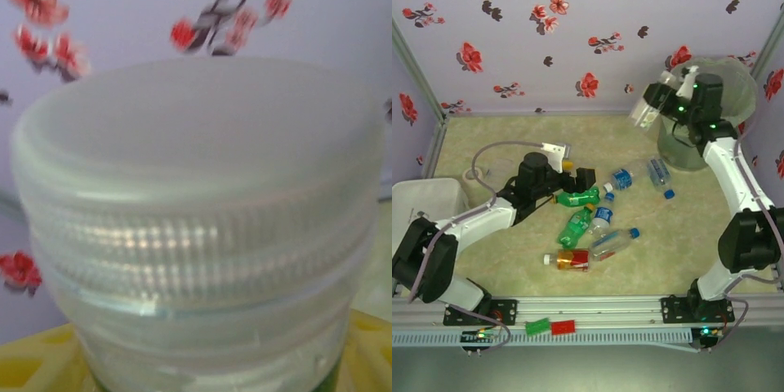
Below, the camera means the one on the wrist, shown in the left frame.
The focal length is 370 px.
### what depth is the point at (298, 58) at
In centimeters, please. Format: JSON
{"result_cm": 35.2}

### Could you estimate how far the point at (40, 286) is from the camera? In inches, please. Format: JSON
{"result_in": 33.0}

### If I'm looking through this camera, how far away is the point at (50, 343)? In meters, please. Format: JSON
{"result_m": 0.076}

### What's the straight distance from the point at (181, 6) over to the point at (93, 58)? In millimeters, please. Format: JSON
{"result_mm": 133}

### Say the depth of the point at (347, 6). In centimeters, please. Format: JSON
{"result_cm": 29.8}

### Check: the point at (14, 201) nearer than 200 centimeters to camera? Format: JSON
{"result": true}

